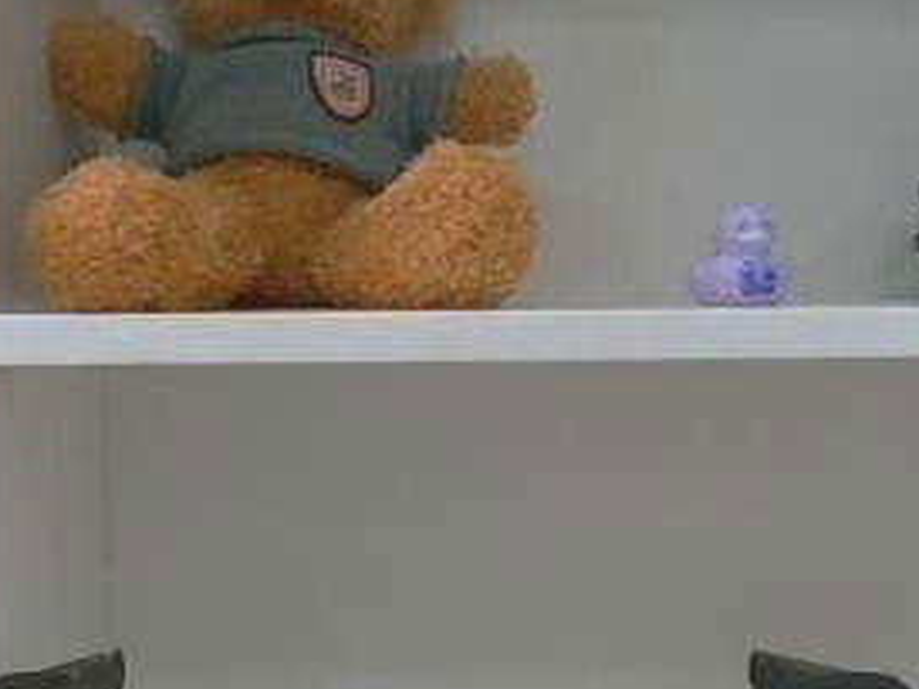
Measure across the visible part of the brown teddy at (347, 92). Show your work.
Real span ≈ 22.1 cm
Edges: (57, 96), (533, 91)
Span in the image = √((533 − 57)² + (96 − 91)²) = 476 px
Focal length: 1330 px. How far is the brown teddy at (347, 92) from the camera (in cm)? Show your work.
Distance from the camera = focal length × real span ÷ span in the image = 1330 × 22.1 ÷ 476 = 61.8 cm
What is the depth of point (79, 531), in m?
0.667
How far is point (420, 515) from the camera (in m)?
0.732
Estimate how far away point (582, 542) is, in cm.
73.3
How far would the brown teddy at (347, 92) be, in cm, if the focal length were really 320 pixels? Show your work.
Distance from the camera = focal length × real span ÷ span in the image = 320 × 22.1 ÷ 476 = 14.9 cm
